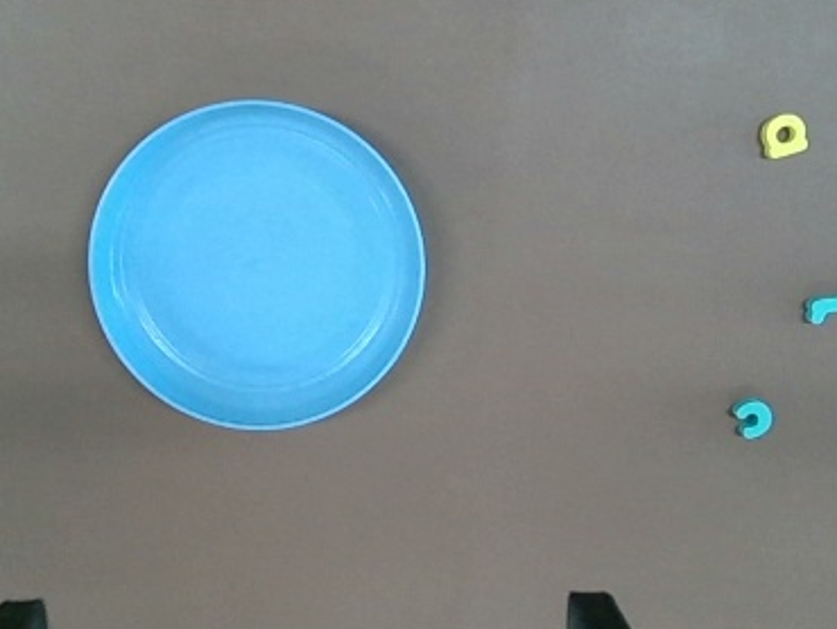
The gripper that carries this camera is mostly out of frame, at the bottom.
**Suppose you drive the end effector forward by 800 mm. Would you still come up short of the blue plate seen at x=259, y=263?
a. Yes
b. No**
b.

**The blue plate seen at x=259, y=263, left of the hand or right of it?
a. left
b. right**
a.

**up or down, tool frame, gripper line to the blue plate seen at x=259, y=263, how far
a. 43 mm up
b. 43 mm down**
a.

